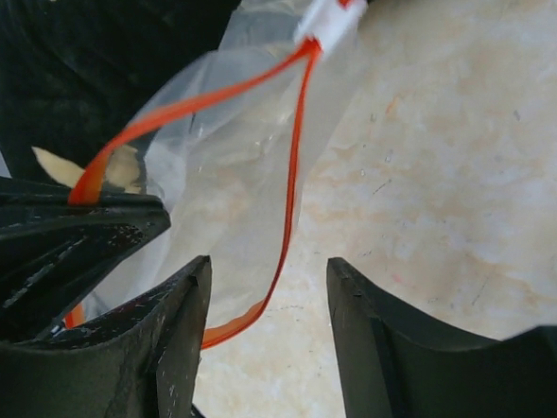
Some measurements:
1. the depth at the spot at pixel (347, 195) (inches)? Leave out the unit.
12.6
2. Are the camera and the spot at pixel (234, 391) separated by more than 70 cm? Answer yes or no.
no
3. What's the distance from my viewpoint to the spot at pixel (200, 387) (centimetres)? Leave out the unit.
39.3
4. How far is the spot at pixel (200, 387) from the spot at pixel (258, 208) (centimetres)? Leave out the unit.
20.7
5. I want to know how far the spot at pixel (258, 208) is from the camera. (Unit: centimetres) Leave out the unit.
35.1
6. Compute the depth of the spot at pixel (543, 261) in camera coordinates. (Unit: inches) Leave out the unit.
9.0
